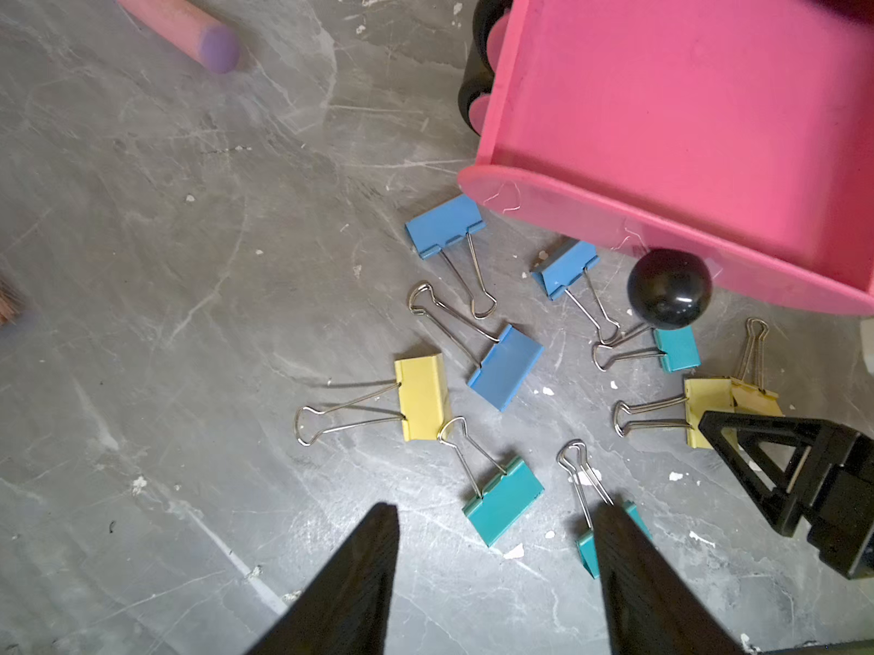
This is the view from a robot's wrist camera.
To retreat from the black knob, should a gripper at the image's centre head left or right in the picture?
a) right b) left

b)

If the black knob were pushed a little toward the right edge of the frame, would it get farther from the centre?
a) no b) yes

b)

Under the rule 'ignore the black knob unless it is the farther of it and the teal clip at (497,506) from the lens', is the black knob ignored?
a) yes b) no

a)

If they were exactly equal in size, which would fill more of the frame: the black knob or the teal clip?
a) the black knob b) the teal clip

a)

